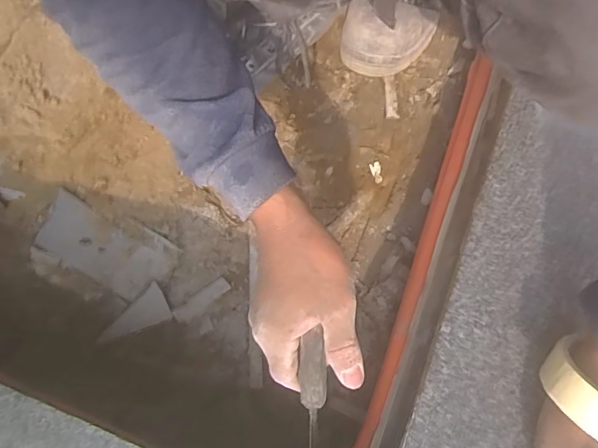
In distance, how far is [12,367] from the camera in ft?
1.473

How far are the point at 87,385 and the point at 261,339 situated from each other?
0.276 m

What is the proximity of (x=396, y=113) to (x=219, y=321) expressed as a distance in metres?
0.327

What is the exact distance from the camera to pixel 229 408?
46.5 cm

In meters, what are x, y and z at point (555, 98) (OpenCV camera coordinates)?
(0.132, -0.065, 0.229)

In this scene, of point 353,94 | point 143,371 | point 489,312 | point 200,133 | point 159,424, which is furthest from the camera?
point 353,94

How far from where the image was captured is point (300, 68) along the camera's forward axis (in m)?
0.567

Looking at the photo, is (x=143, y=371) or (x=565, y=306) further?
(x=143, y=371)

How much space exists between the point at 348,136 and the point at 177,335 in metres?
0.315

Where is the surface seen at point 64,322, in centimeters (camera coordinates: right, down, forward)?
(-26.0, 10.9, 49.1)

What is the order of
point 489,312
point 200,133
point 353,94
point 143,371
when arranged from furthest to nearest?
1. point 353,94
2. point 143,371
3. point 489,312
4. point 200,133

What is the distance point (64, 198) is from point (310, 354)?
0.353m

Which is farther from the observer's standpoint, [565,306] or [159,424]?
[159,424]

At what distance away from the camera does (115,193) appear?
51.3 centimetres

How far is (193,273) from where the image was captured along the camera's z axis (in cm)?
52.6

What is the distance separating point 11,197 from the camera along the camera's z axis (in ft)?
1.646

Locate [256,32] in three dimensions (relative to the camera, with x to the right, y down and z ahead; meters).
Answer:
(-0.044, -0.200, 0.463)

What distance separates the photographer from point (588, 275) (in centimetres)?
33.7

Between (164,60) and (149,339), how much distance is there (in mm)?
334

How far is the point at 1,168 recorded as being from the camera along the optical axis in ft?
1.683

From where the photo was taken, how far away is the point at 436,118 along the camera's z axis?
21.24 inches

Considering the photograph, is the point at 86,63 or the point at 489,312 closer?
the point at 489,312

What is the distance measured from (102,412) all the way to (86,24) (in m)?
0.371
